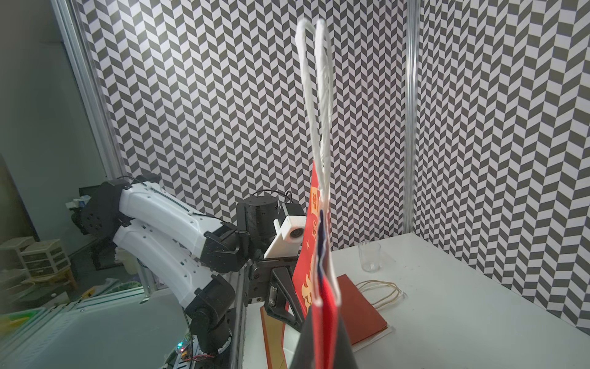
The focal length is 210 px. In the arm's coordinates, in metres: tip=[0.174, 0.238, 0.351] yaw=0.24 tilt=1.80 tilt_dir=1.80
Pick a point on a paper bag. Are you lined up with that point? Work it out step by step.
Paper bag: at (324, 297)
Going straight down, the gripper lands at: (319, 311)
Error right in the image ≈ 0.002 m
Error up in the image ≈ -0.016 m, ignoring height (the point only appears above the landing spot because of the viewpoint)
Image right, in the arm's axes = (cos(yaw), sin(yaw)) = (cos(0.24), sin(0.24)) = (0.971, 0.238)
Image up, in the arm's axes = (-sin(yaw), cos(yaw)) = (-0.238, 0.971)
Move = error right × image right + error up × image up = 0.002 × (0.971, 0.238) + (-0.016) × (-0.238, 0.971) = (0.006, -0.015) m
New position = tip + move = (0.174, 0.238) + (0.006, -0.015) = (0.180, 0.223) m
Distance to move = √(0.006² + (-0.015)²) = 0.016 m
Lined up (within 0.02 m)? 0.016 < 0.02, so yes
